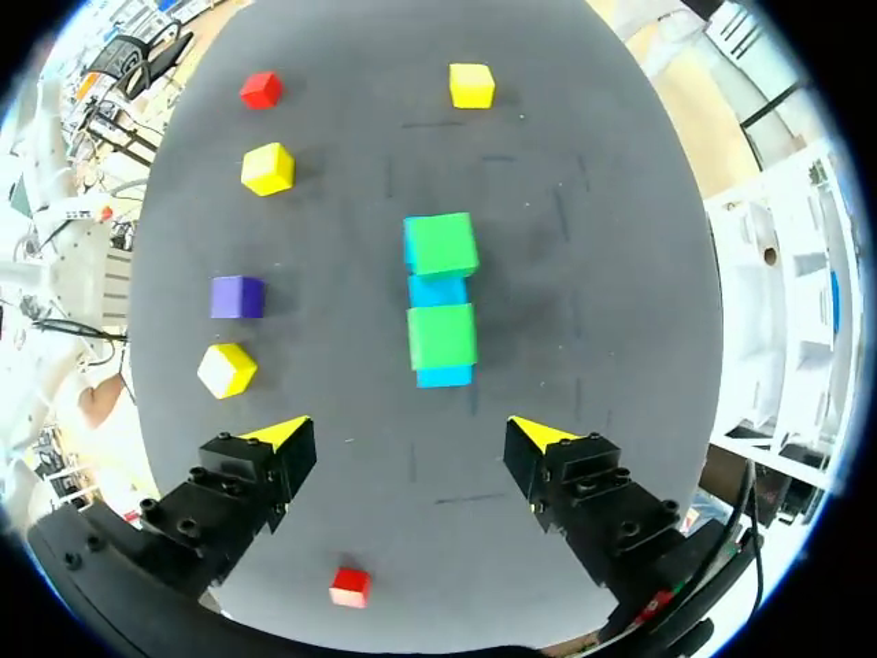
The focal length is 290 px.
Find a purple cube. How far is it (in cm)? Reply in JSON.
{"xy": [239, 295], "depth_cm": 17.4}
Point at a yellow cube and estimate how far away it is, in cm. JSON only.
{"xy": [473, 85], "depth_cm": 17.2}
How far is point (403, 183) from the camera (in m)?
0.199
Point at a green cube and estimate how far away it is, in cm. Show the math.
Position in the image: (440, 329)
Endpoints: (409, 339), (474, 334)
Apparent size = √((474 − 409)² + (339 − 334)²) = 65 px
Physical size ≈ 3.1 cm
Distance = focal length × physical size / apparent size = 290 × 3.1 / 65 = 13.8 cm
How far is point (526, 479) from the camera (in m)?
0.081
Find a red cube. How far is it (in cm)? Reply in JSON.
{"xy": [256, 99], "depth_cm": 19.2}
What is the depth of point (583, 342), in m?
0.189
